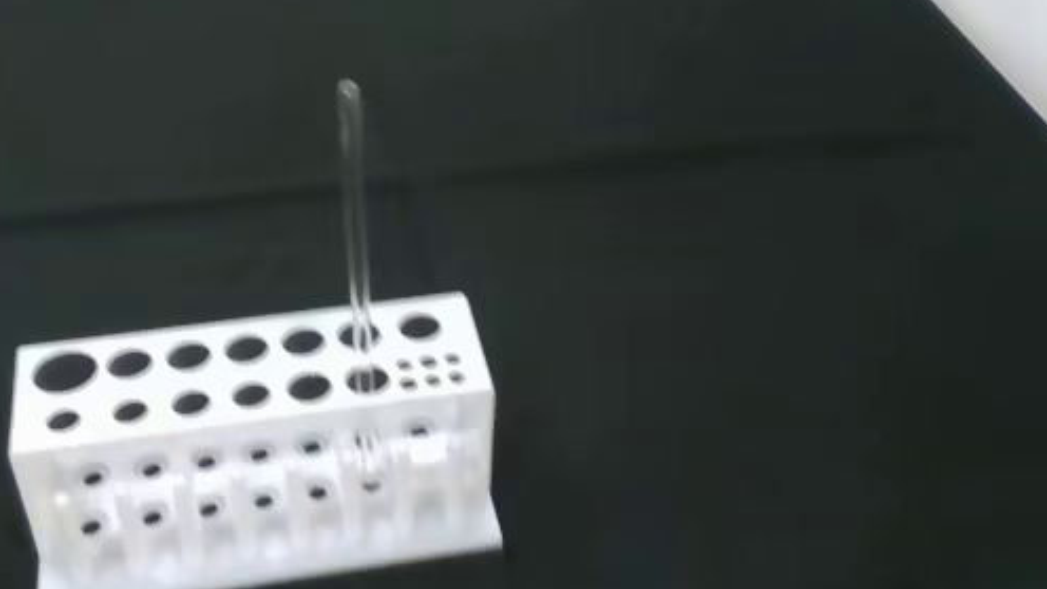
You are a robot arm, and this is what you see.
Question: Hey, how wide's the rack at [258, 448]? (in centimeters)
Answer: 13.3

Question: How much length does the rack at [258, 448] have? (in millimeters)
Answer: 230

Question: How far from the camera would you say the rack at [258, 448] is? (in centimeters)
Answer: 64.8

